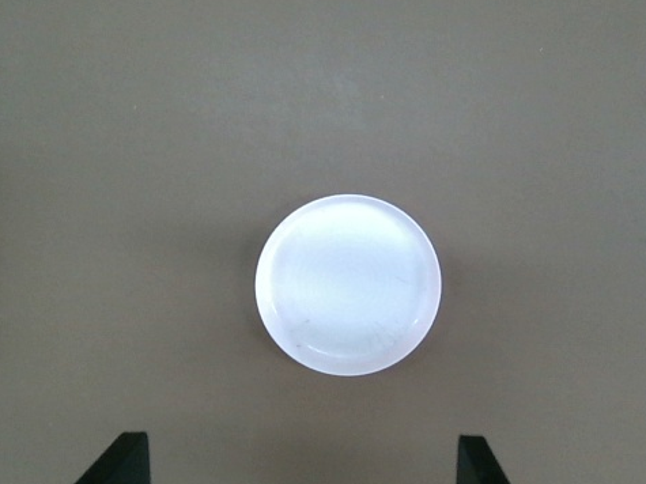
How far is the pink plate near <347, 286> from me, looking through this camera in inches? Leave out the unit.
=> 20.9
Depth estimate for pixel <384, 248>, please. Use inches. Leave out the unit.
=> 20.6
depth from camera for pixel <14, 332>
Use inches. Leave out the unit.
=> 21.9
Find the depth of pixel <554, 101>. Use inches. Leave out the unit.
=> 20.0
